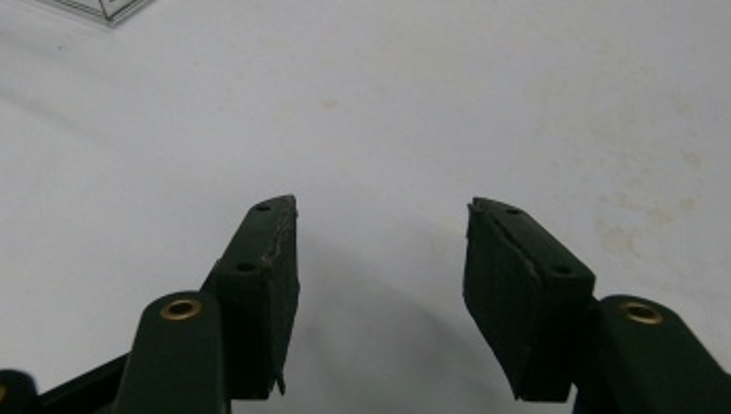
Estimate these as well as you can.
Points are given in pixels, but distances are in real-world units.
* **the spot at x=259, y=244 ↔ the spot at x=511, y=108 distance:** 13.1 cm.
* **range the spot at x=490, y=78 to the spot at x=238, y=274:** 15.1 cm.
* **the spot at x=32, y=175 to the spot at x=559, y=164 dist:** 17.7 cm.
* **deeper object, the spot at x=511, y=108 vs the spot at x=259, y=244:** The spot at x=511, y=108.
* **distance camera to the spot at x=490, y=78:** 18.9 cm.
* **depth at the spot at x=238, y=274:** 7.1 cm.
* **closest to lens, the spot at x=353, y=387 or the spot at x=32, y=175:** The spot at x=353, y=387.
